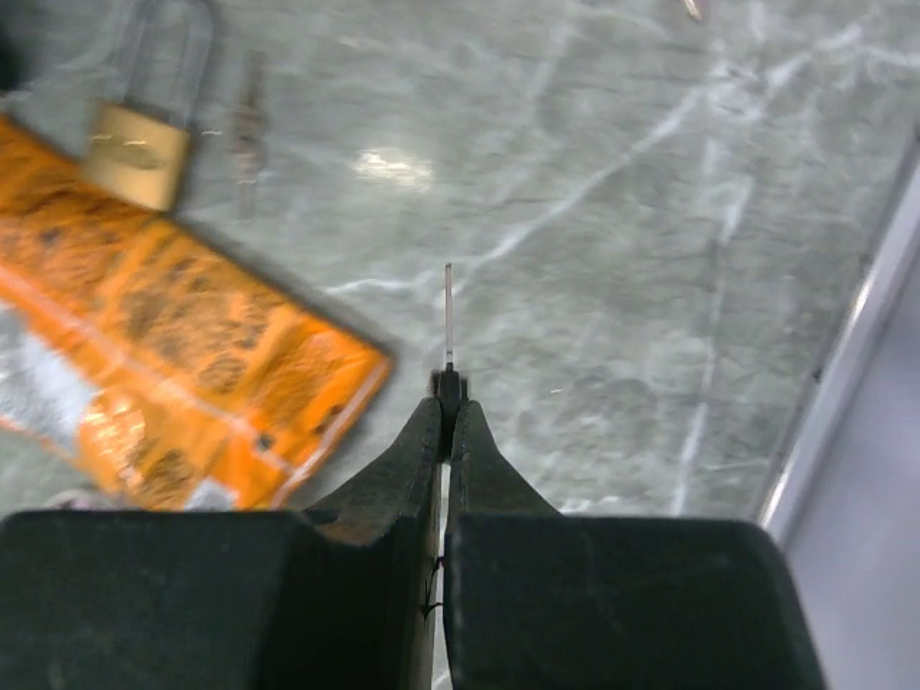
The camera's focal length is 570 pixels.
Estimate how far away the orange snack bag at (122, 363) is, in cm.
32.1
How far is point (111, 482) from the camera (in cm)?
30.4
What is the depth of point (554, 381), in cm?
29.4
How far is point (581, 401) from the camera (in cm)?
29.3
